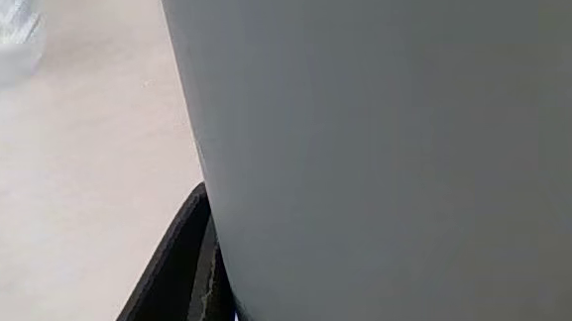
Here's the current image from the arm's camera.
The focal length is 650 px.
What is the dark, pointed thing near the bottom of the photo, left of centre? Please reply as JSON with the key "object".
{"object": "possibly a gripper fingertip, black with a worn-looking edge"}

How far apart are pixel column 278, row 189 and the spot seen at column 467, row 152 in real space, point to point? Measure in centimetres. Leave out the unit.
2.2

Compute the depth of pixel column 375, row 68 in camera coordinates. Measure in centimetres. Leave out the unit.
5.4

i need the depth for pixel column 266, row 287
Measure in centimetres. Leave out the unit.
8.5

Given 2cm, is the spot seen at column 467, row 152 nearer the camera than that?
nope

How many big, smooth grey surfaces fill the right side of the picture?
There is one big, smooth grey surface there.

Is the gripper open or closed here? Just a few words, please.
Can't tell from this view

